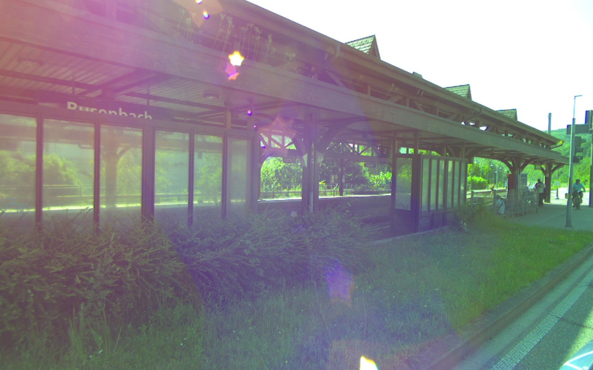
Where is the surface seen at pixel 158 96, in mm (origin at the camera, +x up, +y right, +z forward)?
(1535, -2481, 6536)

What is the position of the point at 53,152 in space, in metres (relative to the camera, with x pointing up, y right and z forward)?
(0.35, -2.70, 4.00)

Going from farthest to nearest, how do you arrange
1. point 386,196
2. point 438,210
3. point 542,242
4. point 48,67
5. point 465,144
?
point 386,196
point 465,144
point 438,210
point 542,242
point 48,67

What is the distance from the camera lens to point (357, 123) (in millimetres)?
9618

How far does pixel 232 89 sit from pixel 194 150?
40.3 inches

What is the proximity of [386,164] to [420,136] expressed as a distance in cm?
4395

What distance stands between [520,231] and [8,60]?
39.1 ft

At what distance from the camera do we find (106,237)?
14.1 ft

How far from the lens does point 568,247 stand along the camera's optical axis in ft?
25.5

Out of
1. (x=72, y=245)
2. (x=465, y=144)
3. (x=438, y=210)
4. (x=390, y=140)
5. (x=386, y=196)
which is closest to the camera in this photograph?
(x=72, y=245)

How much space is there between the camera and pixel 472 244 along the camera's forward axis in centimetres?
821

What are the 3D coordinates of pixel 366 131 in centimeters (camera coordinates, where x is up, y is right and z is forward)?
(152, 206, 1106)

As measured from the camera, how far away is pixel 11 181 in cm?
374

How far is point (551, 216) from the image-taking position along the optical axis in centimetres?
1766

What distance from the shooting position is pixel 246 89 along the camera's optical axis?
5.23 meters

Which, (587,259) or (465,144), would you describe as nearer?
(587,259)

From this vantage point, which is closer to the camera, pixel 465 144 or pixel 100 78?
pixel 100 78

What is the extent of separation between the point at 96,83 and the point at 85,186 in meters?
1.89

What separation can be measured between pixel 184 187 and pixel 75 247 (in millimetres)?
6683

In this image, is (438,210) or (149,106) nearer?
(149,106)

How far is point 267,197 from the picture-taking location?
91.8ft

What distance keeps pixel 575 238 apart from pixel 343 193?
78.9 feet

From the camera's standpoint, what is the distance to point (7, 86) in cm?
571
